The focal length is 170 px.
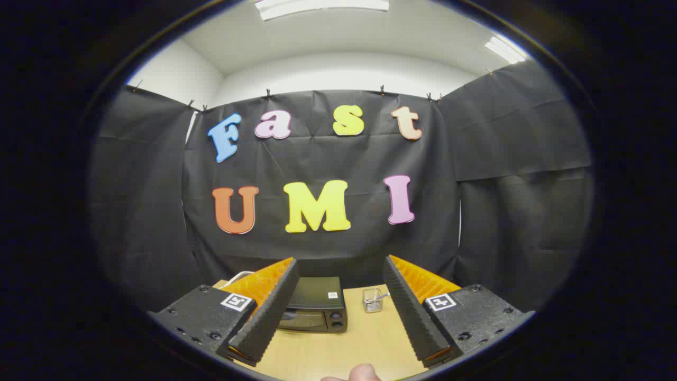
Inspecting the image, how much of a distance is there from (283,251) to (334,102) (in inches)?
42.40

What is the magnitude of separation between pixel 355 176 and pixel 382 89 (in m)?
0.771

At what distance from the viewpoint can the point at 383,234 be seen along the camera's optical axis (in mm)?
873

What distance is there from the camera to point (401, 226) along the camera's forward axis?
0.888 metres

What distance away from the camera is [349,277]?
0.838 meters

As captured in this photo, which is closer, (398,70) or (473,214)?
(473,214)

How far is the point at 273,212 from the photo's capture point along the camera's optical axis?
870 mm

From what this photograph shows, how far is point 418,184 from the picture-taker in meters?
0.885

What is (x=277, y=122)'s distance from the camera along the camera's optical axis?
36.83 inches

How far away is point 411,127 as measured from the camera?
924 mm

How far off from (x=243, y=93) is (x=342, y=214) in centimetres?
133.7

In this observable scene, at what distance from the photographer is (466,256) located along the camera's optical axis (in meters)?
0.729

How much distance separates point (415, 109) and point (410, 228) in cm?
88.3

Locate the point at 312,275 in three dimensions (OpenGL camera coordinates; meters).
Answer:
(-0.167, -0.522, -0.818)

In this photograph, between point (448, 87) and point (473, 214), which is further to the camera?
point (448, 87)

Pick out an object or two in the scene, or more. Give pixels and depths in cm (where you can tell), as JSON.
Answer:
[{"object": "wooden table", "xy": [365, 338]}, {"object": "black toaster oven", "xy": [316, 305], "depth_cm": 39.5}, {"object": "small wire basket", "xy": [373, 299]}, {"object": "person", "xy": [362, 373]}]

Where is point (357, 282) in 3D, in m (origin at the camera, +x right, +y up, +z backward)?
(0.079, -0.585, -0.837)

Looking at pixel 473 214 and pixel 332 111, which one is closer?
pixel 473 214
